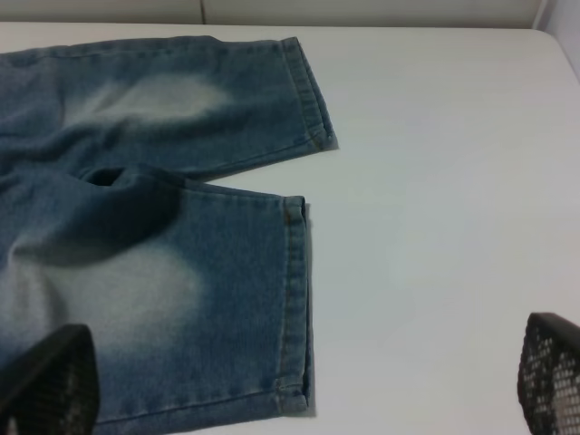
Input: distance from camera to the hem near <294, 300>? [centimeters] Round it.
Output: 42 centimeters
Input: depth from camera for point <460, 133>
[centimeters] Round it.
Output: 56 centimeters
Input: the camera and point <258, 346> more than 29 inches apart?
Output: no
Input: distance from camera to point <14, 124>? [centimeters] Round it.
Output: 53 centimeters
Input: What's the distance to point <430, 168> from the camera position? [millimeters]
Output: 523 millimeters
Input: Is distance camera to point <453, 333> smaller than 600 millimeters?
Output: yes
